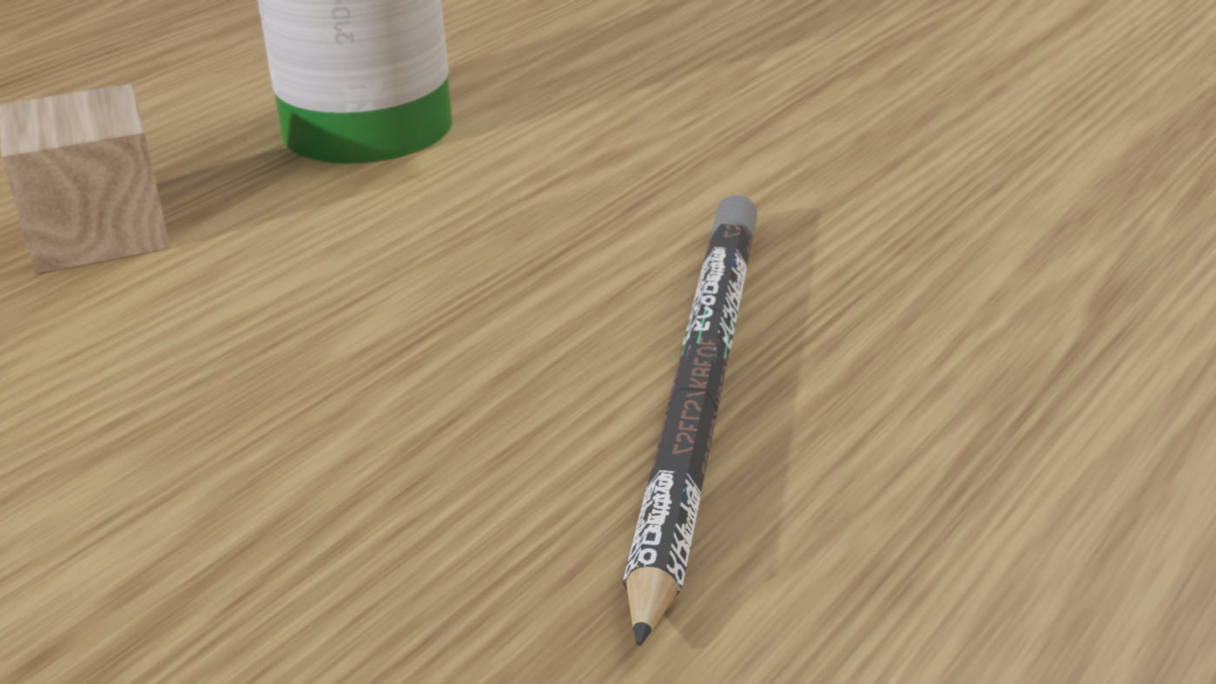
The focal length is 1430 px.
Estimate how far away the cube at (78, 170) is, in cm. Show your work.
Physical size ≈ 4.2 cm
Edges: (62, 95), (99, 261)
Size in the image = sqrt((99 - 62)^2 + (261 - 95)^2) = 170 px
Depth = focal length * physical size / size in the image = 1430 * 4.2 / 170 = 35.3 cm
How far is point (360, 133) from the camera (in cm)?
38.1
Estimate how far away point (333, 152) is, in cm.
38.4
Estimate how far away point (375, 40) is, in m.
0.368
